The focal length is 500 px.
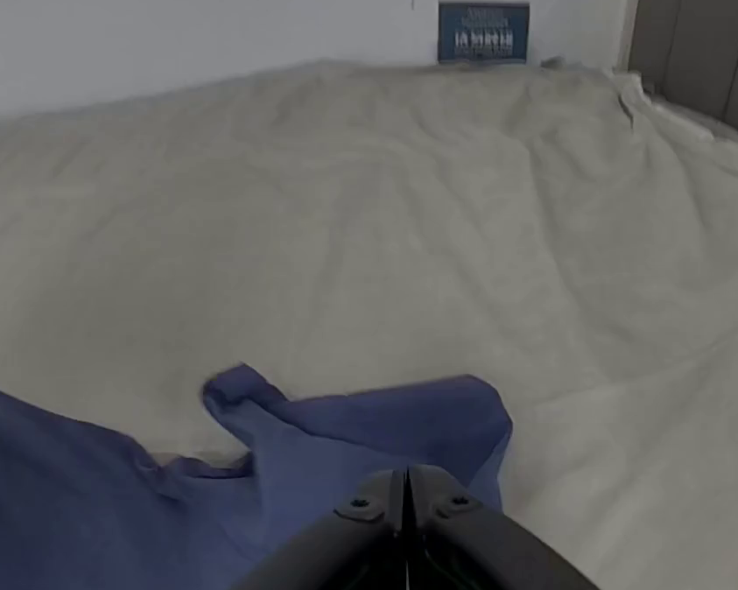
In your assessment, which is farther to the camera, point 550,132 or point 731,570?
point 550,132

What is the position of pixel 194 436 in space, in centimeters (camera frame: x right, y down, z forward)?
(-11.0, 9.0, 29.7)

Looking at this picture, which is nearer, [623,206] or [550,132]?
[623,206]

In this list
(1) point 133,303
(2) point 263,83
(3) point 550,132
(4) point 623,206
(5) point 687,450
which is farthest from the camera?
(2) point 263,83

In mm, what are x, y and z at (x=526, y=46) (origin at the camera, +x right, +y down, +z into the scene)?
(304, -485, 859)

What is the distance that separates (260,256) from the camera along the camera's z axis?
16.46 inches

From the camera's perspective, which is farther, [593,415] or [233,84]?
[233,84]

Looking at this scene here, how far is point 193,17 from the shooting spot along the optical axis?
80.0 centimetres

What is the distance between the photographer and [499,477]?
0.857 ft

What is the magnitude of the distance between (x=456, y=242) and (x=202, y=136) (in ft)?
1.315

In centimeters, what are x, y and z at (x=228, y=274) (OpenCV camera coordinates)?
(-11.7, -1.6, 40.4)

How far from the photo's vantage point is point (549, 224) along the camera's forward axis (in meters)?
0.418

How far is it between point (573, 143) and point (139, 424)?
20.57 inches

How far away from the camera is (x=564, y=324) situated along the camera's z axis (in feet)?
1.095

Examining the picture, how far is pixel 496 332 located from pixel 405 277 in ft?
0.287

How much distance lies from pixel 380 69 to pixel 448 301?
0.608 metres

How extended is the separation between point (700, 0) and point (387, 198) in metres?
0.561

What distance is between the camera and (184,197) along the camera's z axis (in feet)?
1.648

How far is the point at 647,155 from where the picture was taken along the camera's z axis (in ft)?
1.628

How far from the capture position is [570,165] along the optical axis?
1.616 ft

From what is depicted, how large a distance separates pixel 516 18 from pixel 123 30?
0.765 metres

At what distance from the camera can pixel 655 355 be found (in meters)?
0.303

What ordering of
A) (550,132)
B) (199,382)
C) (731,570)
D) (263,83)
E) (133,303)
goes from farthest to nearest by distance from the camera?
(263,83), (550,132), (133,303), (199,382), (731,570)
